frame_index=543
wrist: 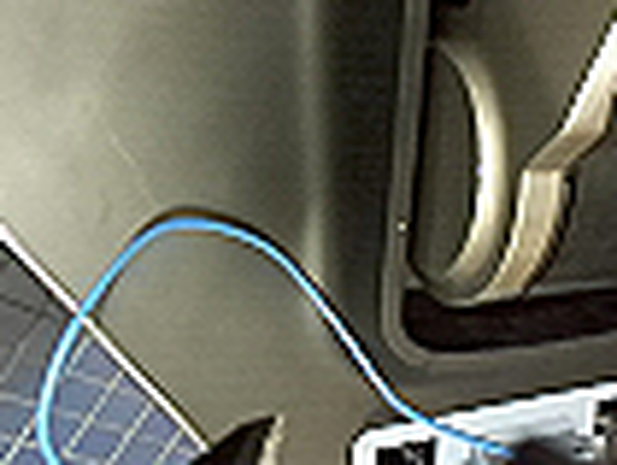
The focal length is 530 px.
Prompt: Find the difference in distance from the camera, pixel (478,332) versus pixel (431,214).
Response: 6.5 cm

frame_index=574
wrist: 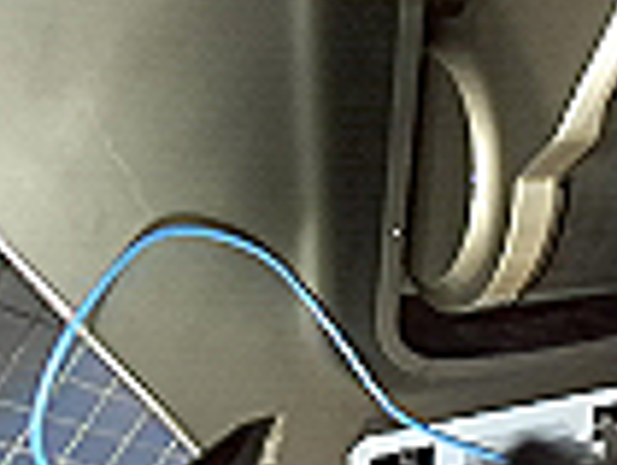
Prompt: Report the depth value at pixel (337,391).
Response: 29.0 cm

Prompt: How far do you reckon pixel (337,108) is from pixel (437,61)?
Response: 5.7 cm

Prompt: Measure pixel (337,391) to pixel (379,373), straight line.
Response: 2.6 cm

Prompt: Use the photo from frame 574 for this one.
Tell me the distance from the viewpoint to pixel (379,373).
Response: 28.3 cm

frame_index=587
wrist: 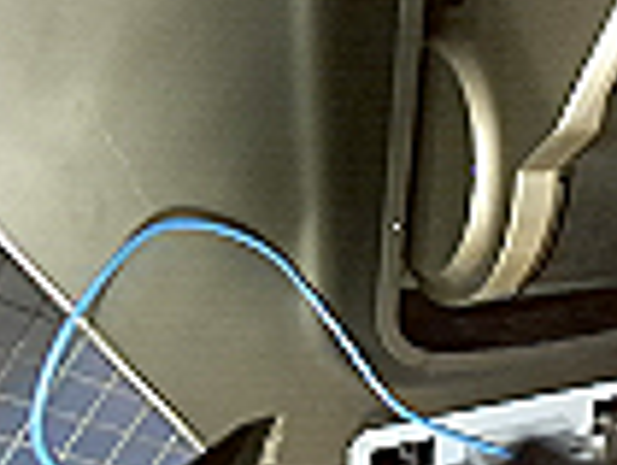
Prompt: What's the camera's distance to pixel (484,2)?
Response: 18.5 cm

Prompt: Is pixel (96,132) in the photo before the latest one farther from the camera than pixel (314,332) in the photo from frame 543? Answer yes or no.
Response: no

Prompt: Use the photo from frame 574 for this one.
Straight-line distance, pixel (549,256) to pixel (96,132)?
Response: 19.5 cm

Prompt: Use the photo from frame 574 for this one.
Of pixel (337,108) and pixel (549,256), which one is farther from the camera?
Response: pixel (337,108)

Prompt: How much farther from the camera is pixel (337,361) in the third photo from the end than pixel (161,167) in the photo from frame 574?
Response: 4.3 cm

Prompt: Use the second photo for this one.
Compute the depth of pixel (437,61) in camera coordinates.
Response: 20.5 cm

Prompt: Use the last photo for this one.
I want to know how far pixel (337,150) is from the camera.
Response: 25.2 cm

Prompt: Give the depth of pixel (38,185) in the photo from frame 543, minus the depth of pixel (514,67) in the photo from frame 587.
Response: 5.7 cm

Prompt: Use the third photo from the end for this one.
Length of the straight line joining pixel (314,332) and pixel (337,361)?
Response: 2.3 cm

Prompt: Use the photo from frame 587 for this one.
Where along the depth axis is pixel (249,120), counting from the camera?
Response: 24.8 cm

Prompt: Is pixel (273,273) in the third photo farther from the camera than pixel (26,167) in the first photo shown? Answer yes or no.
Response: yes

